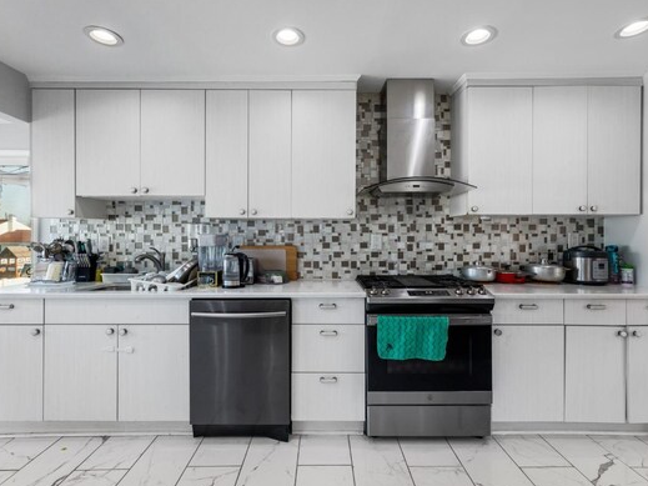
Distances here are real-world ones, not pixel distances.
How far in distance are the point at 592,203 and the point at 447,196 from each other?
0.98m

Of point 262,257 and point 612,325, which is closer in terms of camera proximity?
point 612,325

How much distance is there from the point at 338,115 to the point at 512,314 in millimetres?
1719

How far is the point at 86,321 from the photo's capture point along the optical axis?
244 centimetres

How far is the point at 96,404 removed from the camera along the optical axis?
2.44 meters

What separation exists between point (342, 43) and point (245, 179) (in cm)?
108

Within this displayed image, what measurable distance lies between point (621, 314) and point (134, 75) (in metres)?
3.48

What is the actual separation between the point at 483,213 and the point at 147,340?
7.59 ft

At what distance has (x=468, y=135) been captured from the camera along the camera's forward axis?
2641 millimetres

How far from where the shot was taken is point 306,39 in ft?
7.22

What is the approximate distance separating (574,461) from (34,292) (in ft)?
10.7

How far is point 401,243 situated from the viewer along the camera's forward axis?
300cm

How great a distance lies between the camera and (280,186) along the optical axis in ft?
8.88

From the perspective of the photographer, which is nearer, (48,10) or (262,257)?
(48,10)

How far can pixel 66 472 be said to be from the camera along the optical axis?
2.10m

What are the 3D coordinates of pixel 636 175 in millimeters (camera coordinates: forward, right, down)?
(2555, 2147, -464)

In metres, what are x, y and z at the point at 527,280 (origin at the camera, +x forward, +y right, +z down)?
(2.84, 1.53, 0.28)

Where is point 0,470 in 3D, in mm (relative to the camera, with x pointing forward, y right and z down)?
(2149, -1694, 1194)

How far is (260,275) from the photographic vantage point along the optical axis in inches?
114

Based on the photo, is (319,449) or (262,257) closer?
(319,449)

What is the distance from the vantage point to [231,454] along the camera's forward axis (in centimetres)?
224
